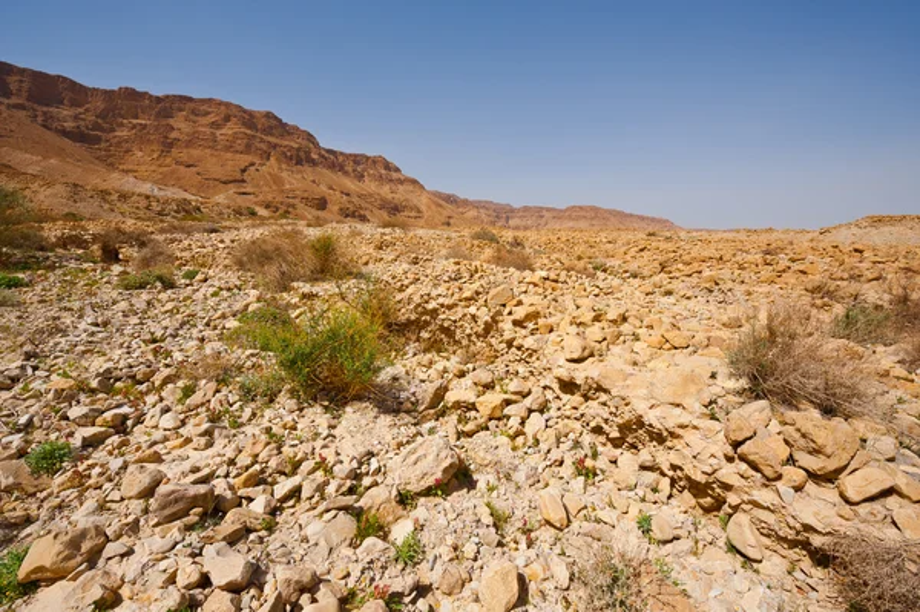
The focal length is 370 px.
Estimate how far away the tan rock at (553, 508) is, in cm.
277.4
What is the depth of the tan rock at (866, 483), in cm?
222.5
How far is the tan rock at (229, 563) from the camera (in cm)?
210.2
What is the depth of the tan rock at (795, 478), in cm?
239.6
